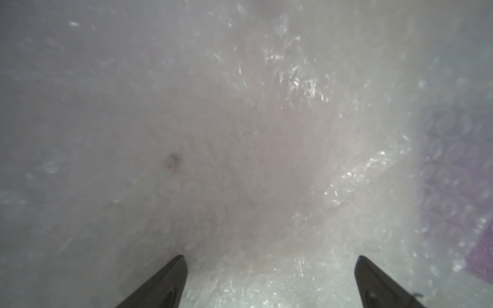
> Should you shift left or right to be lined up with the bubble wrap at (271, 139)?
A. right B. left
A
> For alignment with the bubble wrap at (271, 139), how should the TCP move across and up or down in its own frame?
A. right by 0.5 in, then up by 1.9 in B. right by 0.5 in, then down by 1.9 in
A
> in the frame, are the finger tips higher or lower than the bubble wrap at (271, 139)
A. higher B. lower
B
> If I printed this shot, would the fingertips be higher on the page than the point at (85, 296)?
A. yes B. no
A
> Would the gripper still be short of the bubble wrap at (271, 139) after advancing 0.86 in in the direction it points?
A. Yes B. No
A
